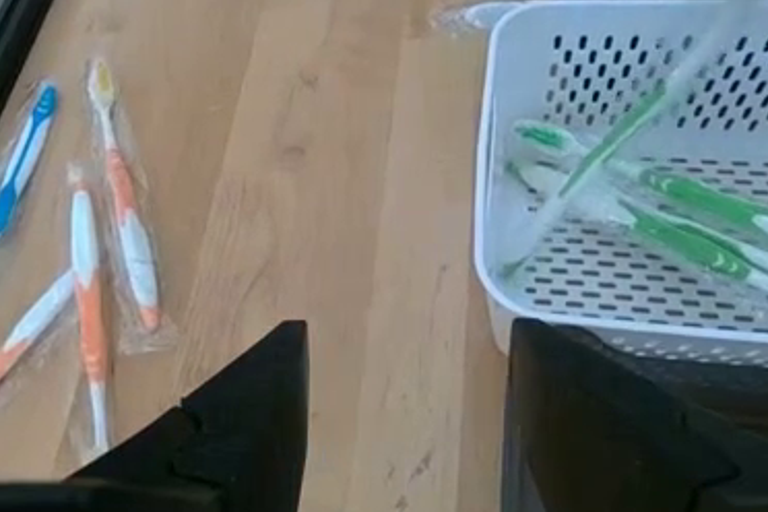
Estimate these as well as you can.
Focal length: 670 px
Along the tool axis, the toothbrushes near [38, 318] sits beyond the tool tip by 21 centimeters.
The toothbrushes near [38, 318] is positioned to the gripper's left.
